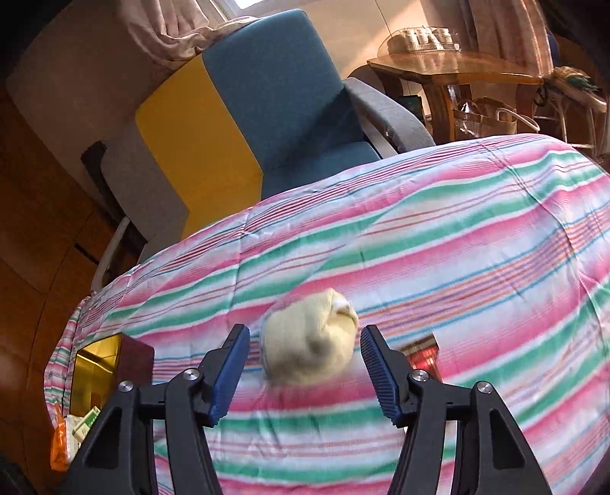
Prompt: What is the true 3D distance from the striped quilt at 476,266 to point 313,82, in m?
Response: 0.714

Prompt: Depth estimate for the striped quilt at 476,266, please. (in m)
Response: 0.157

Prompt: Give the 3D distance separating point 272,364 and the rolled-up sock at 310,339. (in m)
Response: 0.038

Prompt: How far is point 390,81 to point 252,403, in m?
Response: 1.149

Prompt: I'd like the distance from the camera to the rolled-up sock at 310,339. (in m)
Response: 0.148

